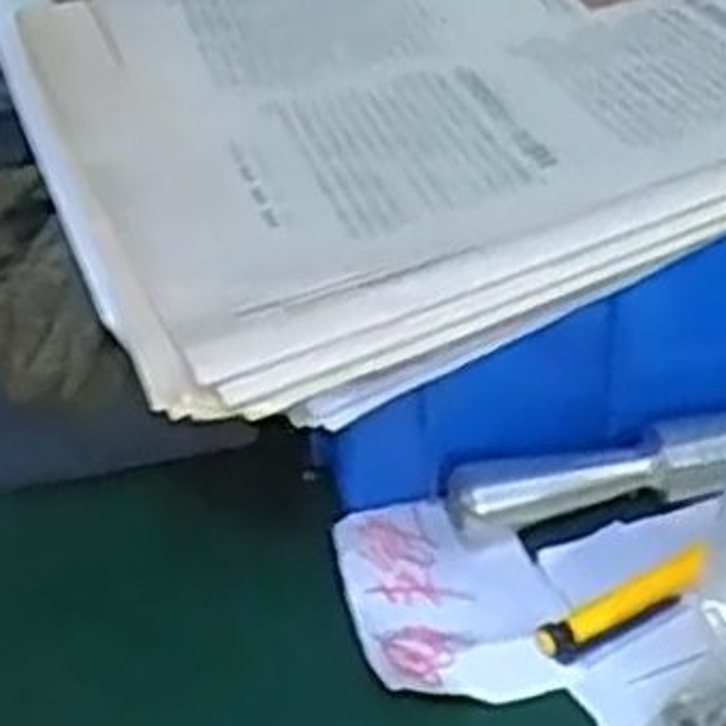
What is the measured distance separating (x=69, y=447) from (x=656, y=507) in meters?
0.174

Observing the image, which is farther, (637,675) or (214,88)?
(214,88)

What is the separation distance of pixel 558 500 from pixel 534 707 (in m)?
0.068

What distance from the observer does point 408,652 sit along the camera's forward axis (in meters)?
0.381

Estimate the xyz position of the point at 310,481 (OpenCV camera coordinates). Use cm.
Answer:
(-1.5, 3.6, 44.1)

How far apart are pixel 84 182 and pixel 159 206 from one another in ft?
0.093

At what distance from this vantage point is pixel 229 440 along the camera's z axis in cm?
46.5

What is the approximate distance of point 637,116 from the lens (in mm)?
378

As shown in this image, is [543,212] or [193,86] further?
[193,86]

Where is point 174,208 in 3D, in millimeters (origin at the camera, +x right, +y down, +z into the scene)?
(-47, -39, 380)

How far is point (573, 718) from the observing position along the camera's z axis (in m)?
0.366

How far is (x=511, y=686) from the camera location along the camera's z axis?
1.227 feet

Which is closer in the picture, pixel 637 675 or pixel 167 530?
pixel 637 675

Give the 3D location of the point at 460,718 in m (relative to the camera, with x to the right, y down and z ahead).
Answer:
(0.024, 0.090, 0.366)

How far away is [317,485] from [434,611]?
0.064 metres

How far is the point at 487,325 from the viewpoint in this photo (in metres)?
0.341

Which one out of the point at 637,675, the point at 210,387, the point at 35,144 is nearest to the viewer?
the point at 210,387

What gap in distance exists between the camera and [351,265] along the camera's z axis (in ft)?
1.145

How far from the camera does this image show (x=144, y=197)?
39.0 cm

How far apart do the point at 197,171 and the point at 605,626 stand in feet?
0.530

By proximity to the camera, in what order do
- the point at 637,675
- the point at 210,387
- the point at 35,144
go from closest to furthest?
1. the point at 210,387
2. the point at 637,675
3. the point at 35,144

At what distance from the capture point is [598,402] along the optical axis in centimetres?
42.2

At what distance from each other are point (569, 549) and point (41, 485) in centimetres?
16.1
